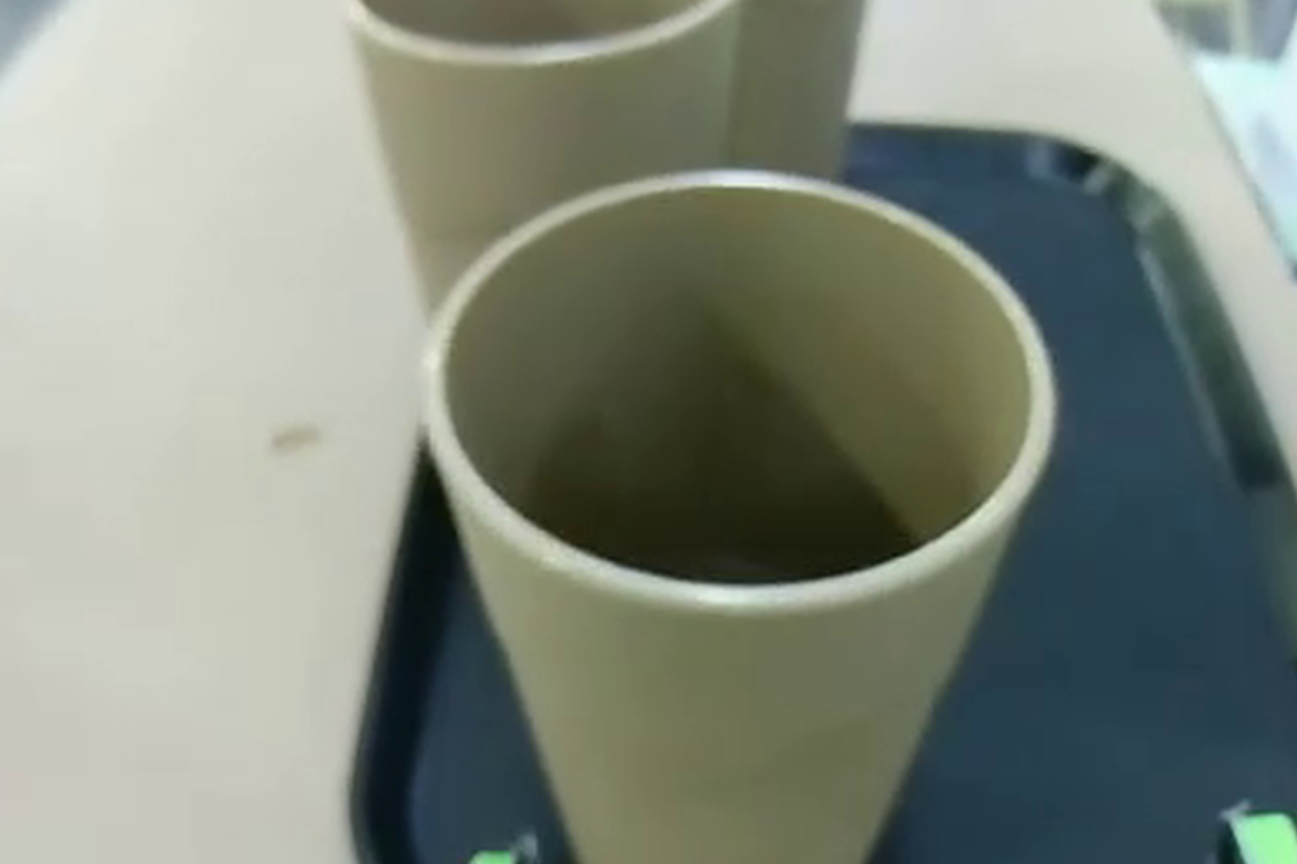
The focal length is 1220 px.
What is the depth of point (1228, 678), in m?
0.32
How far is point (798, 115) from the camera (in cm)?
36.8
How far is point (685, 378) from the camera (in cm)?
21.1
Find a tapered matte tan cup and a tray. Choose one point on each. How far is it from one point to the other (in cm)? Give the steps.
Tapered matte tan cup: at (571, 1), depth ~ 28.4 cm
Tray: at (1128, 702), depth ~ 31.1 cm
Gap in the image plane ~ 23.0 cm
Depth gap = 31.1 - 28.4 = 2.7 cm
Straight-line distance = sqrt(gap in the image plane**2 + depth gap**2) = sqrt(23.0**2 + 2.7**2) = 23.2 cm
